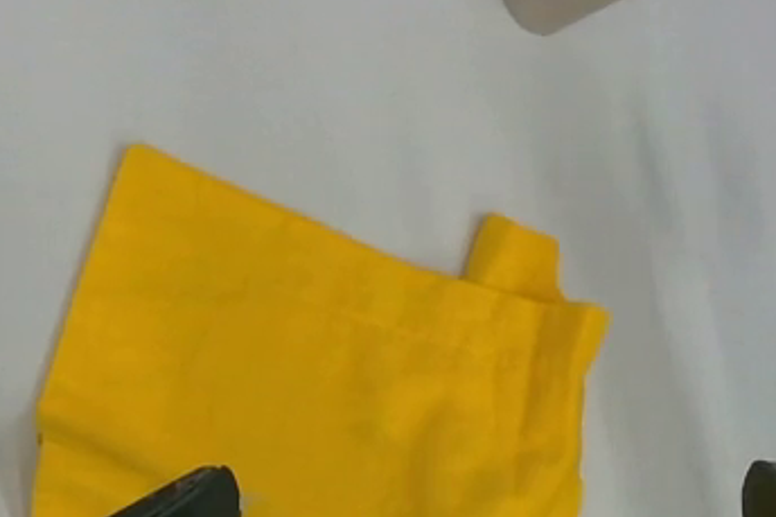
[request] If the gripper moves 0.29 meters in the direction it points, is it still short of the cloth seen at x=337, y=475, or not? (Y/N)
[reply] N
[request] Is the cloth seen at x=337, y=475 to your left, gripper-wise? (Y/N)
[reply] Y
